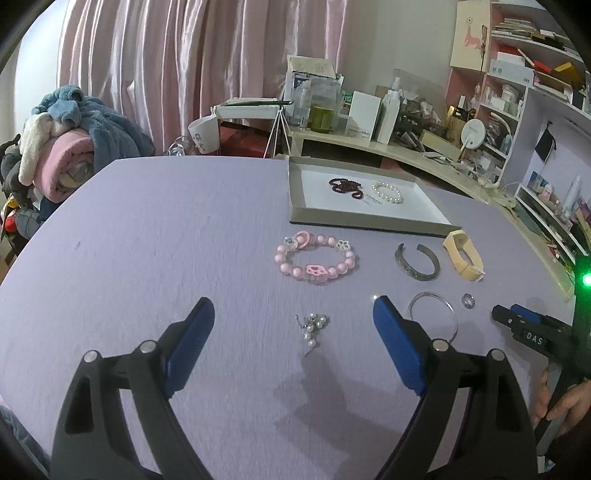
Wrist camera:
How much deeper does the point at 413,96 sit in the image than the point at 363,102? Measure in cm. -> 14.0
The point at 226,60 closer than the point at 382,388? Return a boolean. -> False
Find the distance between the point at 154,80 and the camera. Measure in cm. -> 72.4
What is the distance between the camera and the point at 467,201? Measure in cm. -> 50.0
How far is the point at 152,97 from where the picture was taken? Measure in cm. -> 77.8
